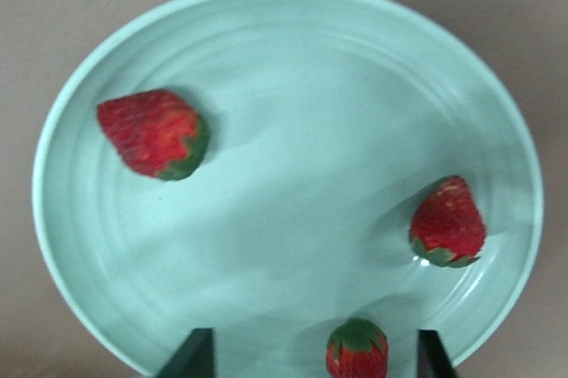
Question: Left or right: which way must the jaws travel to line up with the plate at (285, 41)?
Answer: left

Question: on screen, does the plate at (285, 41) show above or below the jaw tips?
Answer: above

